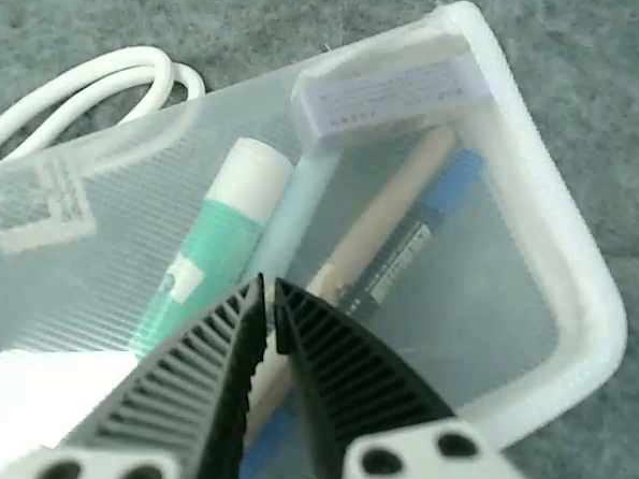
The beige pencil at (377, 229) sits 14.7 cm from the camera.
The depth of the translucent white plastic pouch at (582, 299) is 14.6 cm.
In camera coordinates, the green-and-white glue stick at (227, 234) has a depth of 14.1 cm.
